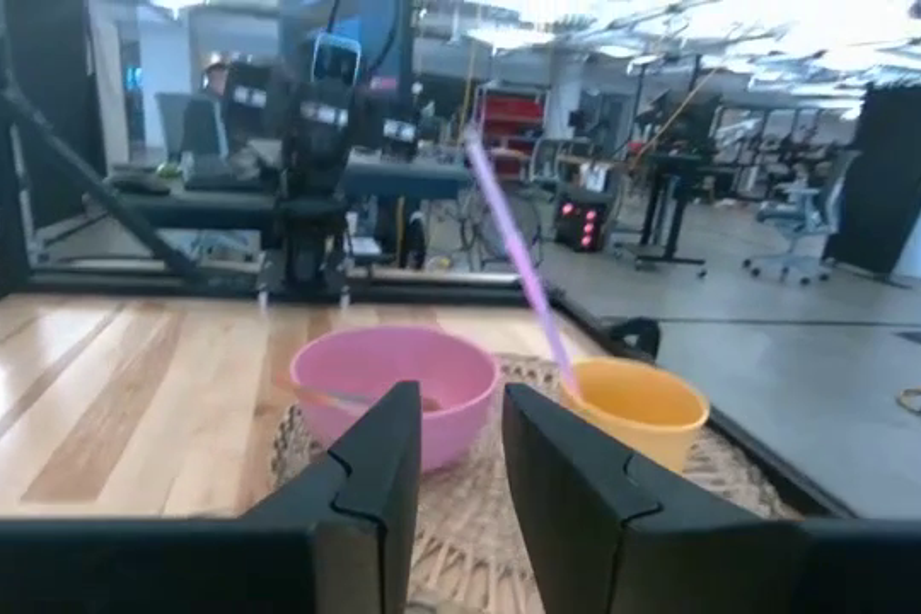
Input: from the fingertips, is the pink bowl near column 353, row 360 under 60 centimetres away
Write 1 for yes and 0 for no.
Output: 1
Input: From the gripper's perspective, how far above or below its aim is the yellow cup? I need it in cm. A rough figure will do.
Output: 12 centimetres down
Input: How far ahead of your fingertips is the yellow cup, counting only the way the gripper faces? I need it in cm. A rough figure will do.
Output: 20 centimetres
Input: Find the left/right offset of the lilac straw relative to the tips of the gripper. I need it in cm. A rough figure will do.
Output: 7 centimetres to the right
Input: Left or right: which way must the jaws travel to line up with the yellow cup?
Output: right
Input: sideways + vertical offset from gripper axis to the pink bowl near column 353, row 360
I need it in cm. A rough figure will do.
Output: 6 centimetres to the left, 15 centimetres down
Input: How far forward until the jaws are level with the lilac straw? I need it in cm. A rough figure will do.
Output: 19 centimetres
